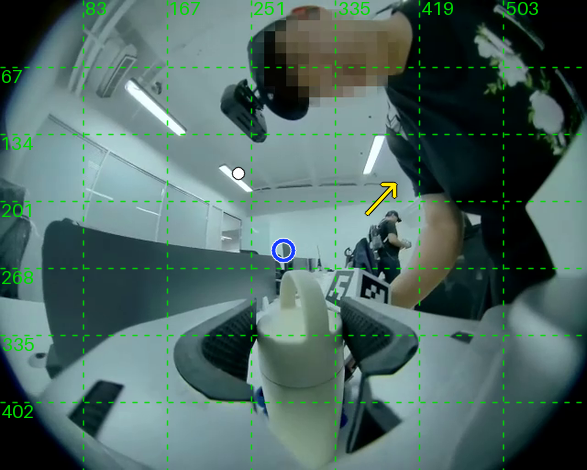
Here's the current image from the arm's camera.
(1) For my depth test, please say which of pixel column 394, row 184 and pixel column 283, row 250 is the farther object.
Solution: pixel column 394, row 184
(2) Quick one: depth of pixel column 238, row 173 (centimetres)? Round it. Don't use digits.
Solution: three hundred seventy-eight centimetres
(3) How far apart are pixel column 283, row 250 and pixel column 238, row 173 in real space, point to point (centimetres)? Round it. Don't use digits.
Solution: three hundred forty-two centimetres
